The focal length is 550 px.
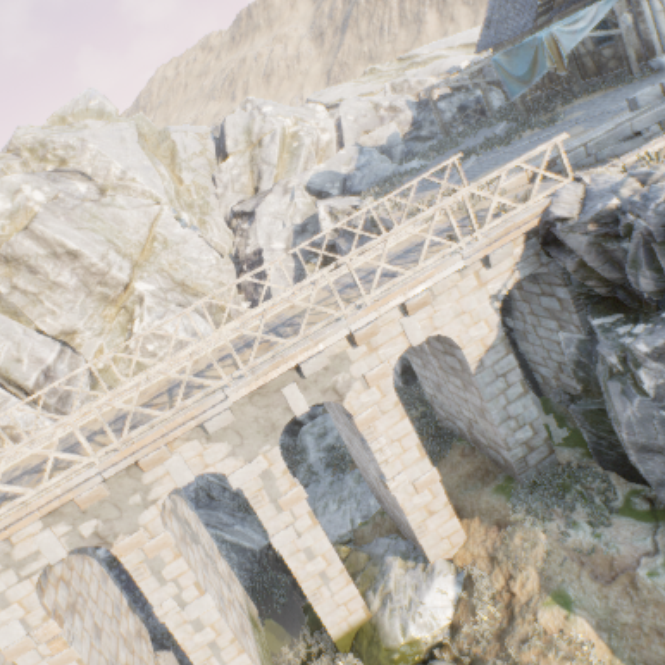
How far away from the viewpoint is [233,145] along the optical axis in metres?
32.6

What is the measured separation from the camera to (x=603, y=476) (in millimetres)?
14173

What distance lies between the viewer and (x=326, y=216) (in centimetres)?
2500

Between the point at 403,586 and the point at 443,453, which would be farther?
the point at 443,453

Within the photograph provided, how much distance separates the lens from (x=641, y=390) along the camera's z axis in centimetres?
1162

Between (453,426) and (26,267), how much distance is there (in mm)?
19980

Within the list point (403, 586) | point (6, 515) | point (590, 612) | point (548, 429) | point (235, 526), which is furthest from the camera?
point (235, 526)

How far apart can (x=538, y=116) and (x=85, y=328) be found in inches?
867

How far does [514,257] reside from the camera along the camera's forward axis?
13365mm

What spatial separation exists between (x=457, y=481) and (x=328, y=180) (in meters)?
18.6

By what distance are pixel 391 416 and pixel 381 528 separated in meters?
5.43

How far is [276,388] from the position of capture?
12102 millimetres

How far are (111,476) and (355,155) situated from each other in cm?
2363

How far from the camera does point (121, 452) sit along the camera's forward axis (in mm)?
10971

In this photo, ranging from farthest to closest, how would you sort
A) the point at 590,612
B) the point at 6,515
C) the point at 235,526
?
the point at 235,526 > the point at 590,612 > the point at 6,515

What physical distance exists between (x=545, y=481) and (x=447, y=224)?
273 inches

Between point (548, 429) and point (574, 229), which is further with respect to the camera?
point (548, 429)

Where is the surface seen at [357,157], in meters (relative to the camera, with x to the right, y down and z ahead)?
(1.17, -9.62, 30.15)

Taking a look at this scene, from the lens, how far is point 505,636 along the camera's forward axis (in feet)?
40.8

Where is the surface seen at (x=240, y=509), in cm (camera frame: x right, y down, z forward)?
(-370, 678, 2133)

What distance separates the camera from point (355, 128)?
33816 millimetres

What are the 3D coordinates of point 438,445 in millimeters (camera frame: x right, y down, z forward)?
(3065, 3381, 17490)

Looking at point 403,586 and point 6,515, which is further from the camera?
point 403,586
